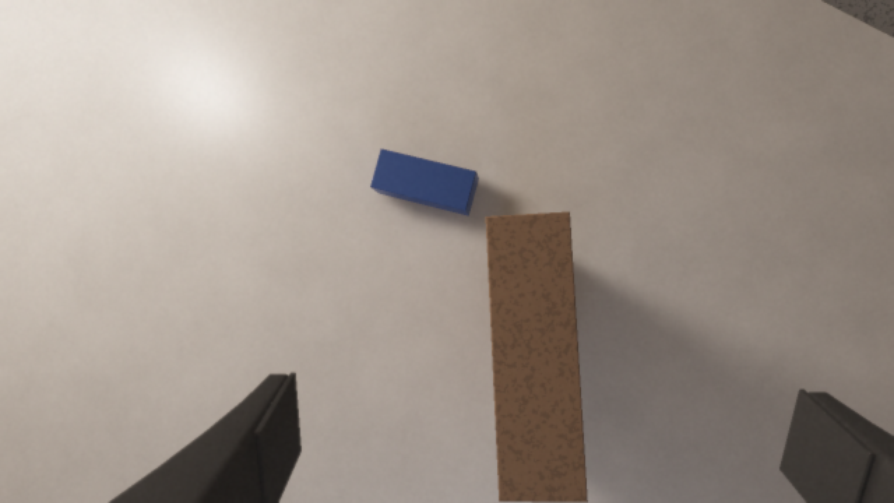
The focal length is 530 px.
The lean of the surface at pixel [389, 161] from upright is 90°.
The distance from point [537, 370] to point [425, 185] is 25 cm.
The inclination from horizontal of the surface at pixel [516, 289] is 0°.
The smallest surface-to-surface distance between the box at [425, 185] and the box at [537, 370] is 4 cm.
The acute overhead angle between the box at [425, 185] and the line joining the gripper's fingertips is 14°.
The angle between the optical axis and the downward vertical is 9°.
